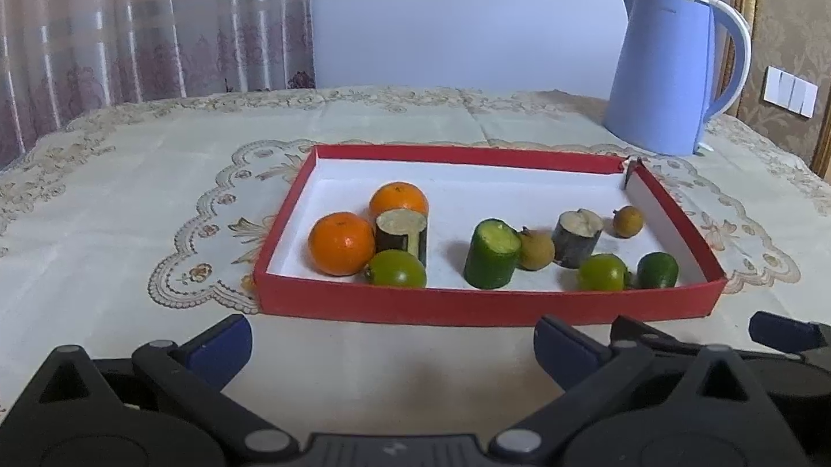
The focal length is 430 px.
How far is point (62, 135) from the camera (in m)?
0.531
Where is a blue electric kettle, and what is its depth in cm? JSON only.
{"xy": [659, 108], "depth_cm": 48.3}
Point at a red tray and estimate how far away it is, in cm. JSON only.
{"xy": [337, 178], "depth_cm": 39.3}
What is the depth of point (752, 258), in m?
0.301
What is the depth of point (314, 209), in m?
0.353
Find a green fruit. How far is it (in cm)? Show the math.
Location: (401, 268)
Edges: (366, 266), (425, 269)
Size in the image = √((425 − 366)² + (269 − 266)²) = 59 px
True size ≈ 3.4 cm
Distance = focal length × true size ÷ size in the image = 430 × 3.4 ÷ 59 = 24.8 cm
